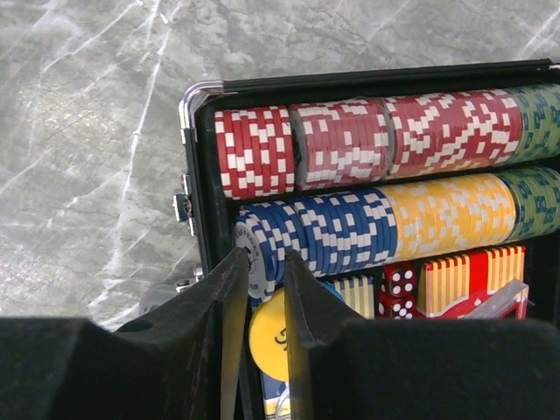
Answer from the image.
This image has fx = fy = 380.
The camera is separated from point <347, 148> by 16 cm.
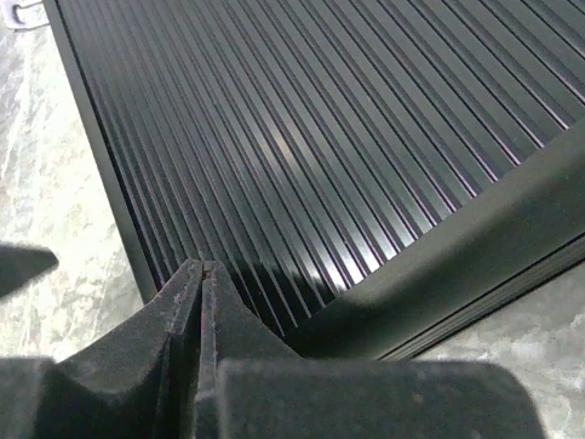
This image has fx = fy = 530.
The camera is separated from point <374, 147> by 14 cm.
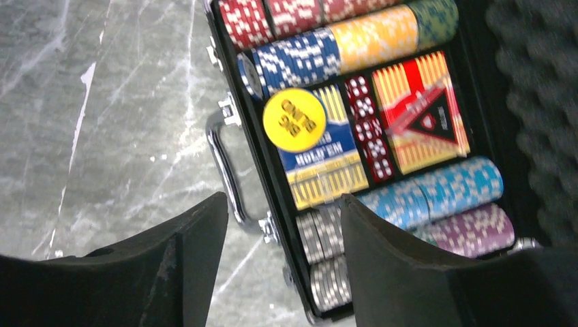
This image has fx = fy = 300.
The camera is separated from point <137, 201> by 27 cm.
